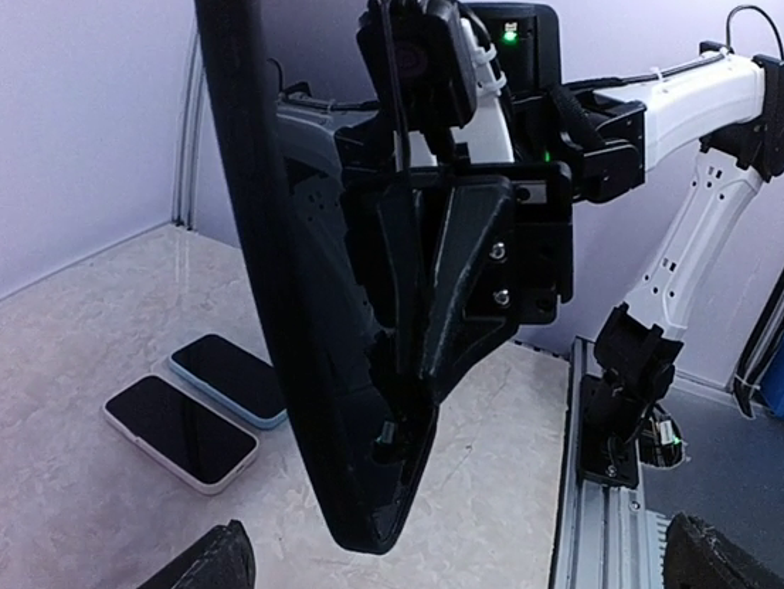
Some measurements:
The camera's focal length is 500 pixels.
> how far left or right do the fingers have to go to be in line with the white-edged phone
left by 23.9 centimeters
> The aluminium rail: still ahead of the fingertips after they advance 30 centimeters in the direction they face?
nope
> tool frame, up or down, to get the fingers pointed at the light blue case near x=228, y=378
down
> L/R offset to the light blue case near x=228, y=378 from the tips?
left by 22.4 centimeters
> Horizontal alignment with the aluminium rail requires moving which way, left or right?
right
